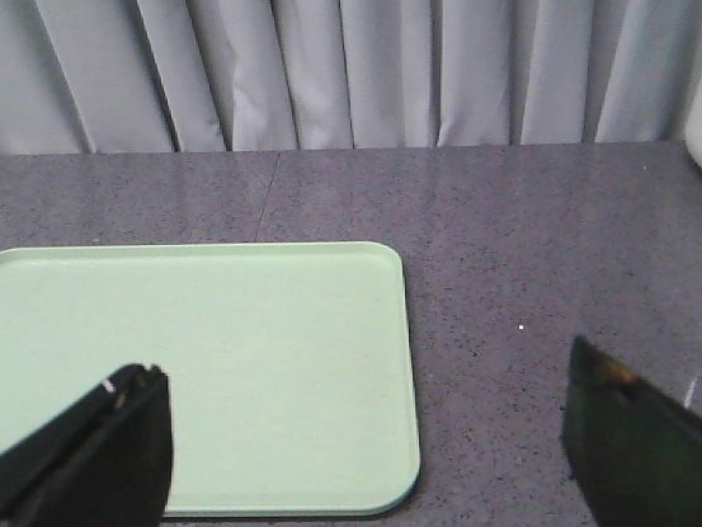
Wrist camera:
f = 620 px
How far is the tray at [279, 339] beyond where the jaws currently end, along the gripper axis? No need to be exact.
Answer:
32 cm
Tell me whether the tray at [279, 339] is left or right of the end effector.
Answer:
left
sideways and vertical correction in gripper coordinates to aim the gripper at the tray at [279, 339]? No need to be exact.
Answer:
left by 6 cm / down by 17 cm
